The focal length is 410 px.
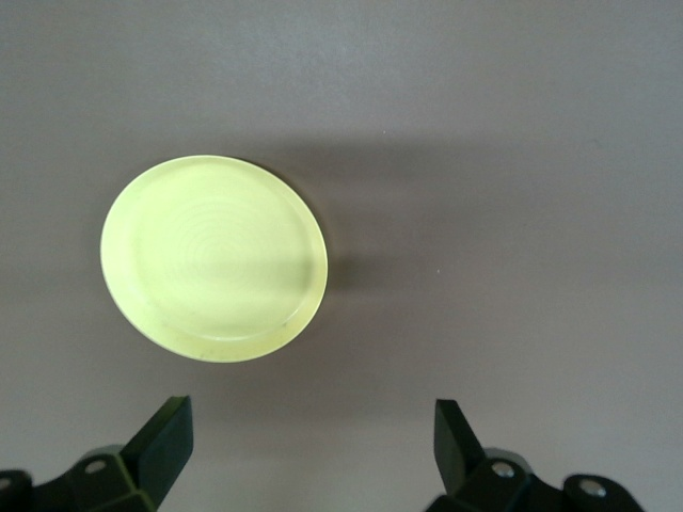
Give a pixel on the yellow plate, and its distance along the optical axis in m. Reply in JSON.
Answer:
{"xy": [213, 259], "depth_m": 0.358}

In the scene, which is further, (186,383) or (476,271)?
(186,383)

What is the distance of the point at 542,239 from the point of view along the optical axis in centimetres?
36.9

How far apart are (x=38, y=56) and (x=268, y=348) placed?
0.943 ft

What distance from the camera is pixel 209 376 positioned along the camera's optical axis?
0.401 m

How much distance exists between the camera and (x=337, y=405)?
0.420 metres

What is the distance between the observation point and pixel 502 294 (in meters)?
0.386

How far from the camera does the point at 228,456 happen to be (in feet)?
1.428

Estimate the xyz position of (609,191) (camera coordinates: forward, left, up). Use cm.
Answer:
(35.7, -23.2, 5.8)

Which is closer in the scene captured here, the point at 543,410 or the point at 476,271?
the point at 476,271

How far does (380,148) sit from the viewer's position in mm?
335

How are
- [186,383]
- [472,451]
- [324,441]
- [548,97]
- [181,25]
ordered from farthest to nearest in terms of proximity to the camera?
[324,441] > [186,383] > [548,97] > [181,25] > [472,451]

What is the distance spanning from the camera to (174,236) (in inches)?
13.73

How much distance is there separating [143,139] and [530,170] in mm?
317

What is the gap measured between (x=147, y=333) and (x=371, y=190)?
235 mm

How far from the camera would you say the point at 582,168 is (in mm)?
349

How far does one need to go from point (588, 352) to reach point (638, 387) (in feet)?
0.259

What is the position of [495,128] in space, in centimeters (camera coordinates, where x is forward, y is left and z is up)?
(33.4, -12.3, 10.5)
